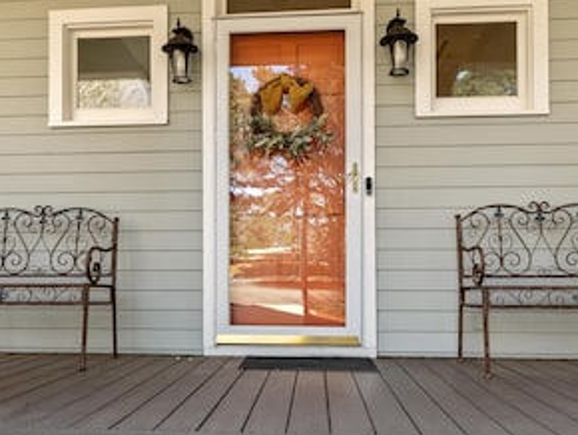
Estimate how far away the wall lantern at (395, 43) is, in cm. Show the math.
Opposite edges: (390, 19), (409, 73)
Actual size ~ 29.7 cm
Size in pixels = sqrt((409 - 390)**2 + (73 - 19)**2) = 57 px
Focal length ~ 600 px
Depth = focal length * actual size / size in pixels = 600 * 29.7 / 57 = 312.6 cm
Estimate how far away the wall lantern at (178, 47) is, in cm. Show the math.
Opposite edges: (174, 26), (191, 82)
Actual size ~ 31.7 cm
Size in pixels = sqrt((191 - 174)**2 + (82 - 26)**2) = 59 px
Depth = focal length * actual size / size in pixels = 600 * 31.7 / 59 = 322.4 cm
